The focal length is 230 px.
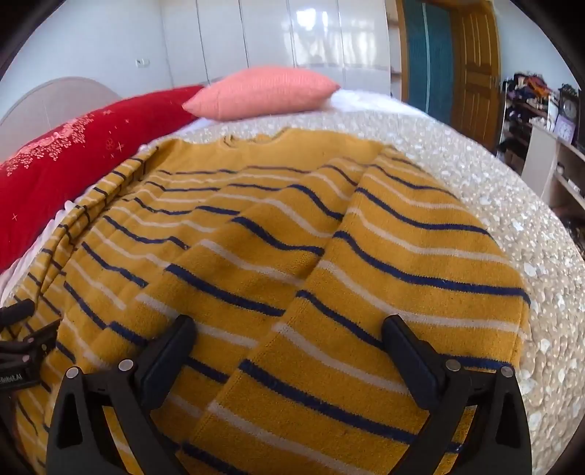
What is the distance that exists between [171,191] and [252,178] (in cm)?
9.0

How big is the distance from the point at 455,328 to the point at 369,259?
0.061 meters

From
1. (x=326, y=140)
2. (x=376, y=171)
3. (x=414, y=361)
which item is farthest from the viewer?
(x=326, y=140)

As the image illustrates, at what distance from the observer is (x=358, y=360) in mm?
86

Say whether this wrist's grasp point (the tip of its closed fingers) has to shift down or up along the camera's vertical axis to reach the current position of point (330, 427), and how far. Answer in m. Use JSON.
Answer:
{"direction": "down", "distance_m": 0.032}

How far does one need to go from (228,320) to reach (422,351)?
87mm

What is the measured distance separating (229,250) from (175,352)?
59 mm

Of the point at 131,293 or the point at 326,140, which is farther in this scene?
the point at 326,140

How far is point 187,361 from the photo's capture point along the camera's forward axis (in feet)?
0.287

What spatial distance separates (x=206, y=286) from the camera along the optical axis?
106 millimetres

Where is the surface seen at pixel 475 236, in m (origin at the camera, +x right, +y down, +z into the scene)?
(0.117, -0.010, 0.104)

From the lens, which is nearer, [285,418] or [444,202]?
[285,418]

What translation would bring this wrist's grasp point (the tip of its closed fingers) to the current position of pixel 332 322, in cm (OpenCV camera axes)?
(1.9, -0.5, -3.4)

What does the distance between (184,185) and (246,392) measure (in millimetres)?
203

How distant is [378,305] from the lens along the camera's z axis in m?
0.103

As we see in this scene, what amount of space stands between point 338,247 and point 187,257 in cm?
7.9

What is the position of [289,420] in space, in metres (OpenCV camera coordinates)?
(0.001, 0.065, 0.068)

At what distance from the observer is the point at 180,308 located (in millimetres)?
97

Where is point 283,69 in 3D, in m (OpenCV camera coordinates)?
(-0.010, -0.453, 0.422)

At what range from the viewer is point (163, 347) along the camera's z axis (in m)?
0.073

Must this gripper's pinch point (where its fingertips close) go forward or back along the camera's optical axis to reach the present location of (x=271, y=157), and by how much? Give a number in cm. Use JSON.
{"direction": "forward", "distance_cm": 8.7}

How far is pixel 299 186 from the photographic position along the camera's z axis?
0.147 m

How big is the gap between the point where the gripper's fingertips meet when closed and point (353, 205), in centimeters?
7.8

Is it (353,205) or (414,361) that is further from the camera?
(353,205)

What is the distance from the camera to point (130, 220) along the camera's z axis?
172mm

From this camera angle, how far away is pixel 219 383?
82mm

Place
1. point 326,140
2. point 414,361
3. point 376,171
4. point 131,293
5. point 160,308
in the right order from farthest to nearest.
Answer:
1. point 326,140
2. point 376,171
3. point 131,293
4. point 160,308
5. point 414,361
